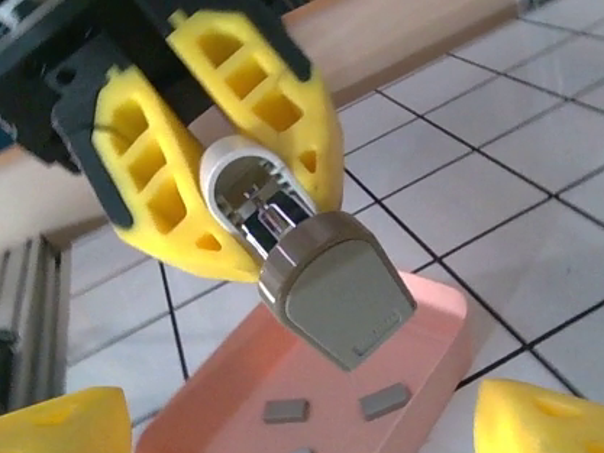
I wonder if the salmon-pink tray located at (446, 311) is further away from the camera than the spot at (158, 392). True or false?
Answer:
false
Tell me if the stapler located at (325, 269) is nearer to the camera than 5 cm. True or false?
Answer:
false
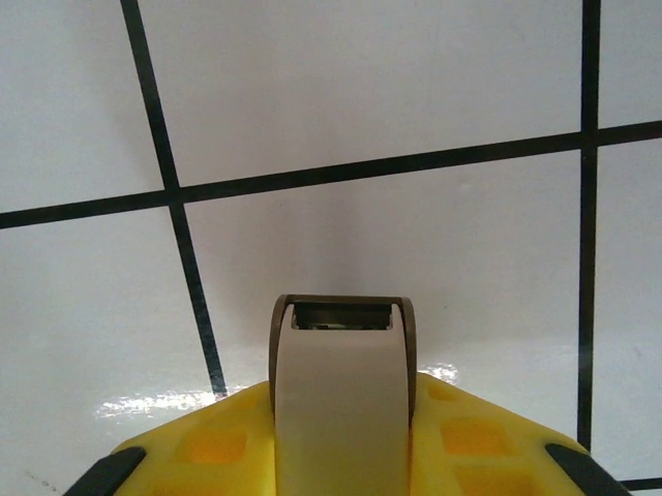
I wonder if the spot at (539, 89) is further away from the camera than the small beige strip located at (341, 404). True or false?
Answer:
true
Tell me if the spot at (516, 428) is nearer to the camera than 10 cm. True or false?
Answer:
true
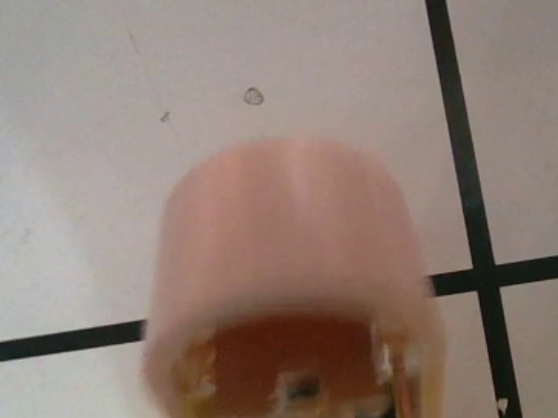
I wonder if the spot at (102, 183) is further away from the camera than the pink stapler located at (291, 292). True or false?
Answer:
true
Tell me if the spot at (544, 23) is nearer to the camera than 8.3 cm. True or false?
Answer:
false
